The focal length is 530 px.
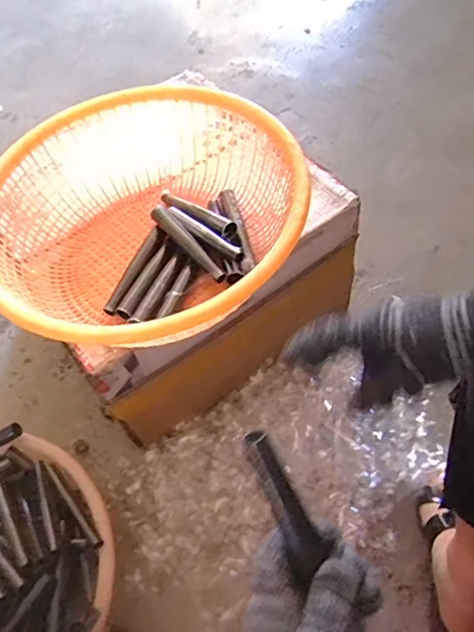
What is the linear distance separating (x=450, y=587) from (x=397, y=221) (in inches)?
32.28

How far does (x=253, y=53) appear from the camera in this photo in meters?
1.426

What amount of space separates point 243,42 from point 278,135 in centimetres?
96.2

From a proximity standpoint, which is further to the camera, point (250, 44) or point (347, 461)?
point (250, 44)

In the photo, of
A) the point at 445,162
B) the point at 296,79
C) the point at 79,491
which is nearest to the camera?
the point at 79,491

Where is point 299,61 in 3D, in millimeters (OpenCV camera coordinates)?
(168, -687, 1417)

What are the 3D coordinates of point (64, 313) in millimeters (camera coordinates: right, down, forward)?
(-225, -3, 680)

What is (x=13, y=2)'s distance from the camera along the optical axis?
1728 mm

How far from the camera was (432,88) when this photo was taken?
1.413m

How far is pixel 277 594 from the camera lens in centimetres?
31.2

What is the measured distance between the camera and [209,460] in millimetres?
789

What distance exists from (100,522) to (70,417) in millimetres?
256

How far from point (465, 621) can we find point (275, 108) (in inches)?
44.94

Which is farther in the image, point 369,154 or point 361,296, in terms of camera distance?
point 369,154

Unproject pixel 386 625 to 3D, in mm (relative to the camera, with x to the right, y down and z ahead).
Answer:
(202, 419, 727)

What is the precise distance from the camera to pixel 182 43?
1.514 m

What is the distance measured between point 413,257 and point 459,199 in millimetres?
193

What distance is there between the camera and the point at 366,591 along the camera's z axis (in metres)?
0.330

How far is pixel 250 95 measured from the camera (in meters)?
1.350

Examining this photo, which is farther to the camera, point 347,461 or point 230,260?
point 347,461

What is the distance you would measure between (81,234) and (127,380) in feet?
0.769

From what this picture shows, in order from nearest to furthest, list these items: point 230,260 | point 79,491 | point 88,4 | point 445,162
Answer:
point 230,260, point 79,491, point 445,162, point 88,4

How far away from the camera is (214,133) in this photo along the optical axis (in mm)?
752
